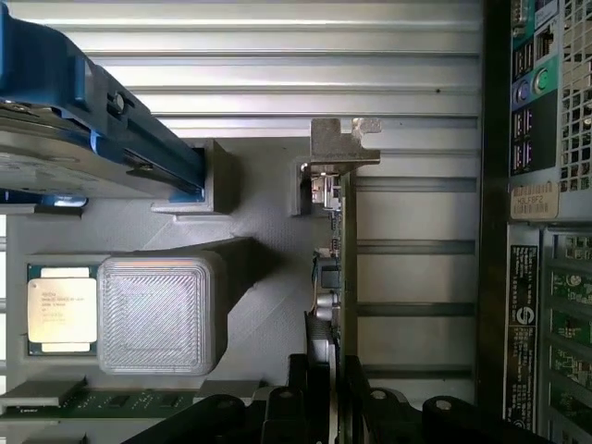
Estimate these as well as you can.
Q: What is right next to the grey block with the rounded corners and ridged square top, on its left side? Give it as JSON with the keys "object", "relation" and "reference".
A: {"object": "processor chip", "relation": "next to", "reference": "grey block with rounded corners"}
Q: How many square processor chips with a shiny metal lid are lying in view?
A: There is one processor chip in view.
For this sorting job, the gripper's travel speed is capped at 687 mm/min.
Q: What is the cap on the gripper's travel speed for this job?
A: The gripper's travel speed is capped at 687 mm/min.
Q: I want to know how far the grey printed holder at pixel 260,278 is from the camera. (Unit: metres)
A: Close to 0.217m.
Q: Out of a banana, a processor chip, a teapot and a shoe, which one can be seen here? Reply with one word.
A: Processor
